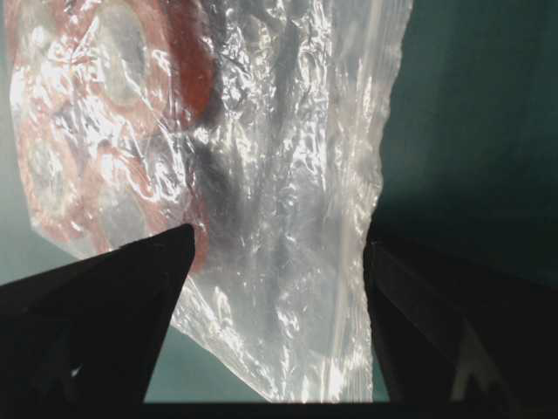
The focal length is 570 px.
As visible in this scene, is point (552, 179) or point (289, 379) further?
point (289, 379)

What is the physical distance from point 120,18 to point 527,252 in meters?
0.145

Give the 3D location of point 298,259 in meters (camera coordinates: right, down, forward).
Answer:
(0.007, 0.013, 0.175)

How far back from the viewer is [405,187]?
0.153 m

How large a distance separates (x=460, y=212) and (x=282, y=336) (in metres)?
0.075

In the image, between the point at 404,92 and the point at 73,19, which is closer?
the point at 404,92

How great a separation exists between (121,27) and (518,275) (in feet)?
0.477

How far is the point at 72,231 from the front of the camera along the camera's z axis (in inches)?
9.70

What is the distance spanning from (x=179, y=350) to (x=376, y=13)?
17.1cm

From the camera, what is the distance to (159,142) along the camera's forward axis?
7.71 inches

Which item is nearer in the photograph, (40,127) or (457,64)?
(457,64)

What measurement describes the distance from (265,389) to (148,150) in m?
0.094

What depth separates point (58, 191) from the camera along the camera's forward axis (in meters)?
0.244

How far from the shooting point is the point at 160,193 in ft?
0.661

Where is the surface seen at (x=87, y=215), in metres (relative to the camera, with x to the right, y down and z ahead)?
(-0.078, -0.001, 0.234)

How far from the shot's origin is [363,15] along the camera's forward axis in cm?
13.6

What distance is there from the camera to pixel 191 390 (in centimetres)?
25.0

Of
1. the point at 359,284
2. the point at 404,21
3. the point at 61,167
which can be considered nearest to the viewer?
the point at 404,21

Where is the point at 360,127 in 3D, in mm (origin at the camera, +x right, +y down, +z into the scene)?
(21, -22, 141)

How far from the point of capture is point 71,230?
9.68 inches

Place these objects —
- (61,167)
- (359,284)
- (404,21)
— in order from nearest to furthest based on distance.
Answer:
(404,21) < (359,284) < (61,167)

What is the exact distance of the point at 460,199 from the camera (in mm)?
143

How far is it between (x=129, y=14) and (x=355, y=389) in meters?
0.139
